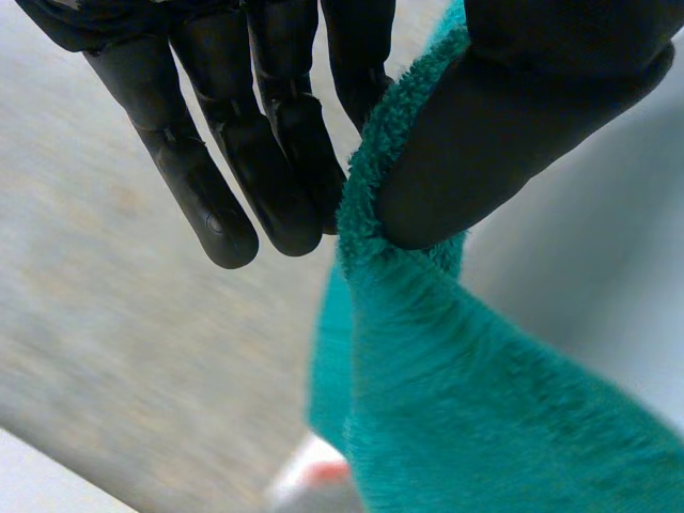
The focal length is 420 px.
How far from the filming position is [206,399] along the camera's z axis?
585 millimetres

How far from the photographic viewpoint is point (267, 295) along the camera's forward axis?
60.3cm

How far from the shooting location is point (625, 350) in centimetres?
27.0

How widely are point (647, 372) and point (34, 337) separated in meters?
0.648

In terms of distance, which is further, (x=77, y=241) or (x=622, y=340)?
(x=77, y=241)

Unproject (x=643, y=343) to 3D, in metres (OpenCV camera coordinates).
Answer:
(0.190, 0.053, 0.262)

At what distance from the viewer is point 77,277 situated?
547 mm

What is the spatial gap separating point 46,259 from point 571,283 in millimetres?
607

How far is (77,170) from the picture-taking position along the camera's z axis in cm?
54.6

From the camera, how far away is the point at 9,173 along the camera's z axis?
52.8cm

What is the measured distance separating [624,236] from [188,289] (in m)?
0.507

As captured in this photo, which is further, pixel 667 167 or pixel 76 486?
pixel 76 486

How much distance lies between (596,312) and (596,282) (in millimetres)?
32

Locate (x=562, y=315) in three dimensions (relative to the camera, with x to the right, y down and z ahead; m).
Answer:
(0.178, 0.045, 0.339)

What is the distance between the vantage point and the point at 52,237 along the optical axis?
0.540 metres

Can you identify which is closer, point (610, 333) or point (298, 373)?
point (610, 333)

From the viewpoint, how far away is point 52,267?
54.0 cm
